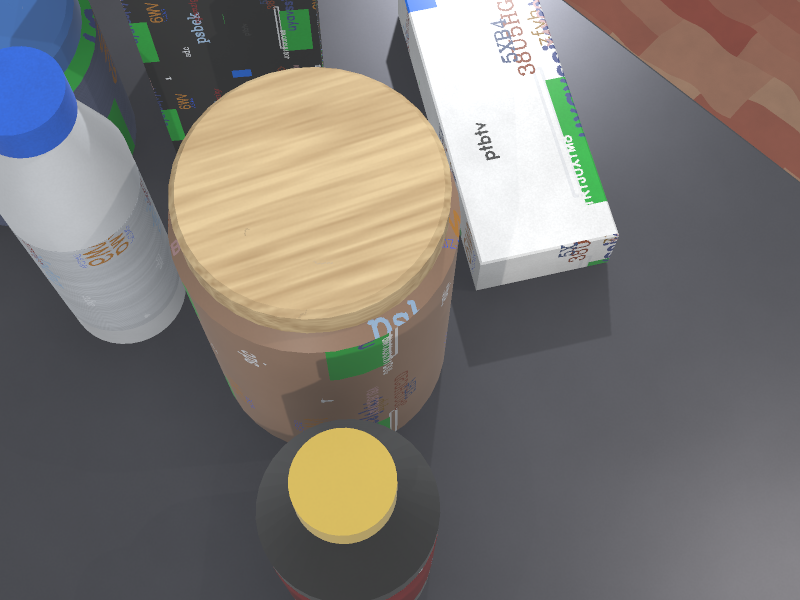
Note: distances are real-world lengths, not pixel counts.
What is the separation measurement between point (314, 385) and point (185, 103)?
5.24 inches

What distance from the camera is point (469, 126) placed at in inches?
17.97

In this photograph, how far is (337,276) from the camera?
1.014ft

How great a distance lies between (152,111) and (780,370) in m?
0.29

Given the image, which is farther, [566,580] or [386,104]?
[566,580]

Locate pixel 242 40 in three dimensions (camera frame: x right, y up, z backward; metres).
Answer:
(-0.055, 0.090, -0.386)

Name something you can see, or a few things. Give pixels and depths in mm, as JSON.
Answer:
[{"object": "jar", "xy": [318, 247], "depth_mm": 312}]

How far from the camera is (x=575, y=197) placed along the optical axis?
445 mm

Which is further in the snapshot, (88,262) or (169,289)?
(169,289)

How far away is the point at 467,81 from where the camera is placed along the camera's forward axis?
465mm

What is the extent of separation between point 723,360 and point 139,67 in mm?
284

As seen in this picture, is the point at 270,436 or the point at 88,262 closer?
the point at 88,262

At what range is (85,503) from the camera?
42.5 centimetres

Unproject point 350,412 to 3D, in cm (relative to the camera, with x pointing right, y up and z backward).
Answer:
(-1.7, -3.9, -38.2)

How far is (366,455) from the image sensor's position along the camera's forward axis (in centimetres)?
30.7

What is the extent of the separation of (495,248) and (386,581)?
156 millimetres

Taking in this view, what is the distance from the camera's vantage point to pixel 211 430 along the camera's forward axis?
1.430 feet

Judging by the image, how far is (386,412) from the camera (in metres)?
0.40
